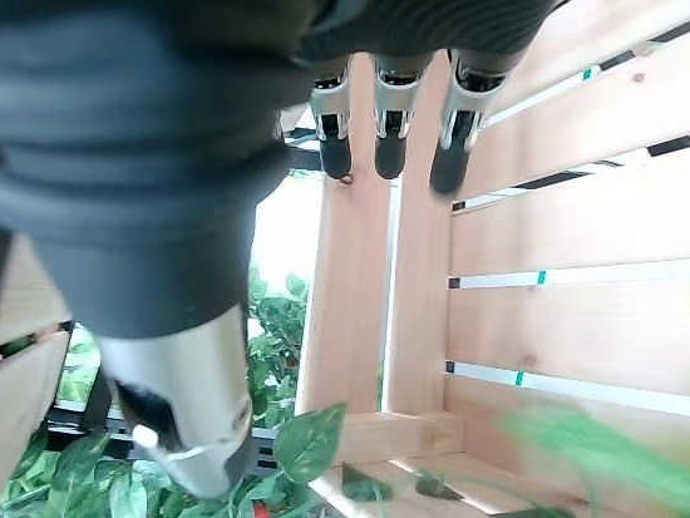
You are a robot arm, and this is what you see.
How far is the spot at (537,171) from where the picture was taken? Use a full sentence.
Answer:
The spot at (537,171) lies at roughly 13.6 inches from the camera.
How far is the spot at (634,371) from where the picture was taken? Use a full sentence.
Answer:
The spot at (634,371) lies at roughly 9.7 inches from the camera.
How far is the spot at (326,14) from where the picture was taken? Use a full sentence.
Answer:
The spot at (326,14) lies at roughly 2.5 inches from the camera.
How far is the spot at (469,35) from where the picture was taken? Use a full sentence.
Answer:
The spot at (469,35) lies at roughly 3.4 inches from the camera.
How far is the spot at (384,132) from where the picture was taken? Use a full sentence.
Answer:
The spot at (384,132) lies at roughly 7.5 inches from the camera.
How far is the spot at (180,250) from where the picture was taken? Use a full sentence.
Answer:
The spot at (180,250) lies at roughly 2.4 inches from the camera.
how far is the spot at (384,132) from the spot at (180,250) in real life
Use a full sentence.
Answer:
The actual distance between the spot at (180,250) and the spot at (384,132) is close to 5.8 inches.
